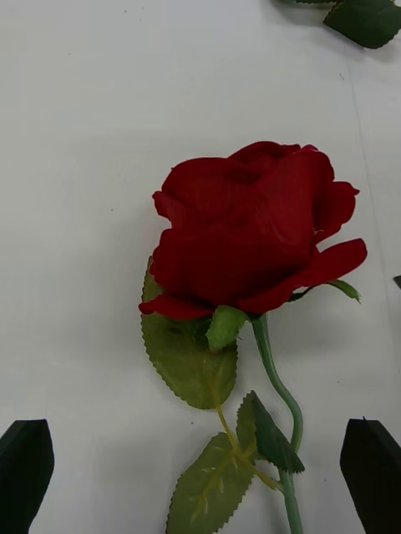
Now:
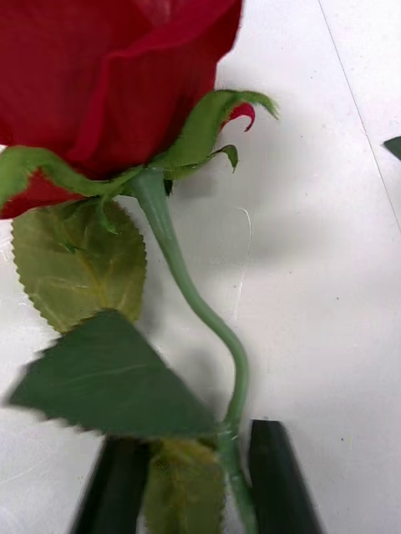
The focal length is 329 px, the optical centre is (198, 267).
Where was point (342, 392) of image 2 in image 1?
[334, 450]
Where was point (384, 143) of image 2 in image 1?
[394, 277]
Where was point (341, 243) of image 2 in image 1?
[351, 344]
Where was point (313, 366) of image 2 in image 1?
[317, 428]
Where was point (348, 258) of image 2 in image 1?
[354, 356]
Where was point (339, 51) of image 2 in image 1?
[374, 202]
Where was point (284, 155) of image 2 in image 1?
hidden
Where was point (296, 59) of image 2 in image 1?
hidden
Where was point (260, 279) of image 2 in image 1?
[291, 360]
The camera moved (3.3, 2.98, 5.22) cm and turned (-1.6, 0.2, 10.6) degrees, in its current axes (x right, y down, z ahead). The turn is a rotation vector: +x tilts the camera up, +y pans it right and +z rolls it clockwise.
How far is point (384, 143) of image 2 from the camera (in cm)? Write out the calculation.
Match in image 1: (394, 277)
Lens distortion: small
Without the rotation = (394, 277) rotated by (1.6, -0.2, -10.6) degrees = (390, 232)
Disparity in y = 232 - 143 = 89 px
Pixels from centre = 232 - 267 = -35 px
Depth = (focal length * move down - pixels from centre * move ahead) / disparity = (329 * 2.98 - (-35) * 5.22) / 89 = (980.42 - (-182.7)) / 89 = 1163.12 / 89 = 13.1 cm
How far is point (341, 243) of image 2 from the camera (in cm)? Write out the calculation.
Match in image 1: (351, 344)
Lens distortion: small
Without the rotation = (351, 344) rotated by (1.6, -0.2, -10.6) degrees = (359, 305)
Disparity in y = 305 - 243 = 62 px
Pixels from centre = 305 - 267 = 38 px
Depth = (focal length * move down - pixels from centre * move ahead) / disparity = (329 * 2.98 - 38 * 5.22) / 62 = (980.42 - 198.36) / 62 = 782.06 / 62 = 12.6 cm
